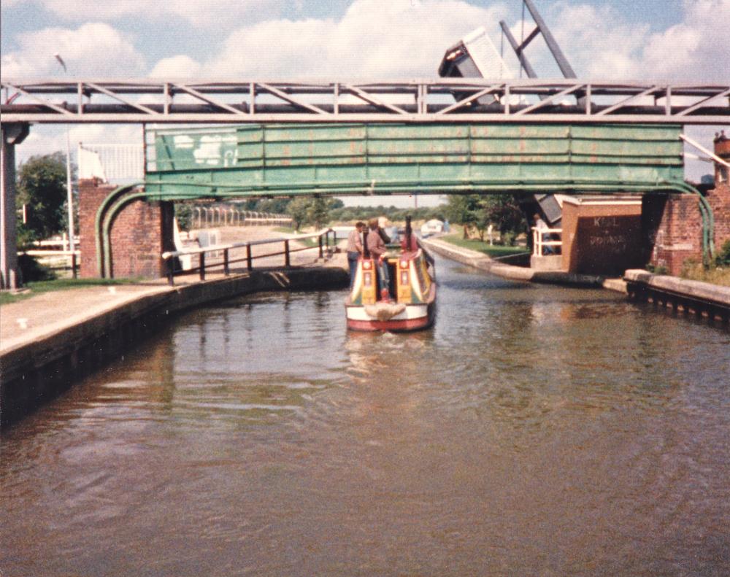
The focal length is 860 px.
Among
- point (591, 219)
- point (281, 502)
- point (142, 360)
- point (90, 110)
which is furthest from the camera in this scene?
point (591, 219)

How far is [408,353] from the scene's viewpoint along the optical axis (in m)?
14.4

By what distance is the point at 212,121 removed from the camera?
22.0 metres

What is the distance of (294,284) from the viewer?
28953mm

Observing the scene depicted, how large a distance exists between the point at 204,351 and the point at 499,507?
914 cm

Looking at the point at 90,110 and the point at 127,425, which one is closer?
the point at 127,425

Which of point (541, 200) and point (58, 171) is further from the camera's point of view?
point (58, 171)

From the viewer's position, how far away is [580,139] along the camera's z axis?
2428cm

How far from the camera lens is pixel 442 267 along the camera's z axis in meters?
40.8

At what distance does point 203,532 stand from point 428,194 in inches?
760

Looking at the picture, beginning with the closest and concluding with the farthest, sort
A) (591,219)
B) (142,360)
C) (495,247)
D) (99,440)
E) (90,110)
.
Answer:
1. (99,440)
2. (142,360)
3. (90,110)
4. (591,219)
5. (495,247)

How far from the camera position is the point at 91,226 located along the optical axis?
78.1 feet

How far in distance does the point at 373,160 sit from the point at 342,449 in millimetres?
16334

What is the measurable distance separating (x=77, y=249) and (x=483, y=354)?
37169mm

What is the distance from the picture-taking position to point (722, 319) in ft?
59.1

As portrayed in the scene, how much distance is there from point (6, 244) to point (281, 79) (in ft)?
25.6

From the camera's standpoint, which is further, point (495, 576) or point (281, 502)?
point (281, 502)

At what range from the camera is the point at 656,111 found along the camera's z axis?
2395 centimetres

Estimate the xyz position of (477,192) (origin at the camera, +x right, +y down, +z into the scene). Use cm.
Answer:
(330, -280, 2503)

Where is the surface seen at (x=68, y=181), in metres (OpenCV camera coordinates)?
(-13.76, -4.96, 39.78)

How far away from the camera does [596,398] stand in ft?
34.9

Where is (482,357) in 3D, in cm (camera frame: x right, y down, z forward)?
(192, 113, 1392)

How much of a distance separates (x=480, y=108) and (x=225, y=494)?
1963cm
